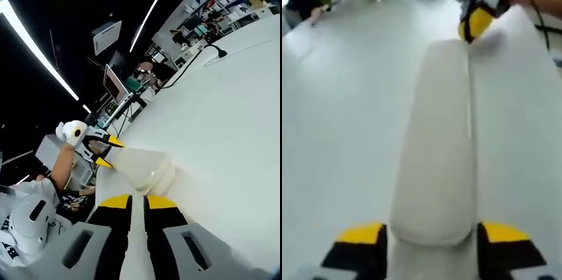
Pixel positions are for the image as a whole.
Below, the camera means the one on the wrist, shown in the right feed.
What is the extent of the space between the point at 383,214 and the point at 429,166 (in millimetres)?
56

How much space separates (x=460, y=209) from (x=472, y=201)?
1.1 centimetres

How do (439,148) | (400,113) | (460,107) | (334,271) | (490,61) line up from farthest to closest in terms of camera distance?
(490,61) > (400,113) > (460,107) > (439,148) > (334,271)

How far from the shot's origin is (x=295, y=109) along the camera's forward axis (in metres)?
0.274

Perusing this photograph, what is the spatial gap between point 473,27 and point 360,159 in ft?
0.770

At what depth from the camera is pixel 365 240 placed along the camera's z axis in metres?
0.092

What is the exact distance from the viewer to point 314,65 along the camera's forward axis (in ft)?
1.183

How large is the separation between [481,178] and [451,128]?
5.5 centimetres

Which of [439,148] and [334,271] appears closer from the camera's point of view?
[334,271]

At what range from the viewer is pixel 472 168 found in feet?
0.507

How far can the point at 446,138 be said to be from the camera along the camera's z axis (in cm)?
17.4

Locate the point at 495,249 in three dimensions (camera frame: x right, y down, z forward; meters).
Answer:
(0.035, 0.053, 0.079)

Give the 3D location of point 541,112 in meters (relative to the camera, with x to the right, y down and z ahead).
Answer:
(0.127, -0.030, 0.178)

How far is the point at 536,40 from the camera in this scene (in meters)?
0.267

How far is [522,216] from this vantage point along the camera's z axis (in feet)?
0.412

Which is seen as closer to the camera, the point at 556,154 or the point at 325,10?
the point at 556,154

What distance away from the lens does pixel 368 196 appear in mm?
161
